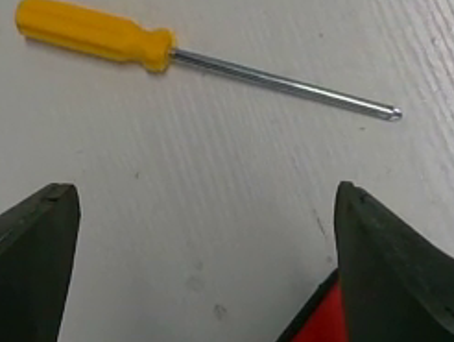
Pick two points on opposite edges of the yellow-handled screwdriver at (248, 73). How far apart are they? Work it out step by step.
Real span ~ 16.3 cm
Edge pixels: (18, 12), (401, 114)
Span in pixels = sqrt((401 - 18)**2 + (114 - 12)**2) = 396 px
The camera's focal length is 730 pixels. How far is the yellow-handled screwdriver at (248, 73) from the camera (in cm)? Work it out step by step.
Depth = focal length * real span / span in pixels = 730 * 16.3 / 396 = 30.0 cm
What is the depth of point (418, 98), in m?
0.28
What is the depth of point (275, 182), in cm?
28.9
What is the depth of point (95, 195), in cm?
30.6
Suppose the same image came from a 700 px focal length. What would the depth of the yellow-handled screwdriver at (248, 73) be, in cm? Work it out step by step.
Depth = focal length * real span / span in pixels = 700 * 16.3 / 396 = 28.8 cm
